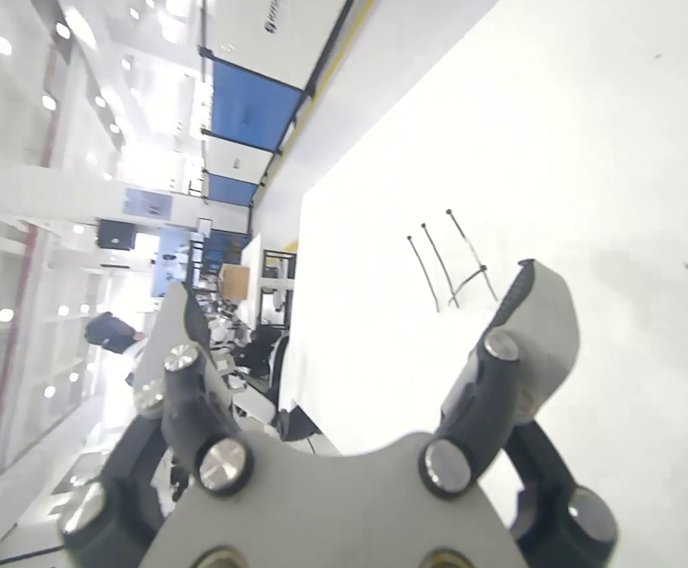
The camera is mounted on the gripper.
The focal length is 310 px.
The image puts pixel x=262, y=363 at a depth of 8.6 feet.
The scene depth at pixel x=495, y=238 is 0.9 feet.
A straight line from pixel x=29, y=173 to pixel x=64, y=16 would be 7.3 feet long.
Measured in 3D, the distance from pixel x=262, y=363 to pixel x=252, y=86 is 8.9 feet.
Along the optical axis, pixel x=67, y=76 is offset behind pixel x=252, y=86 by 4.2 feet.
Measured in 3D, the distance from pixel x=393, y=297 to pixel x=495, y=238 is 0.6 feet.
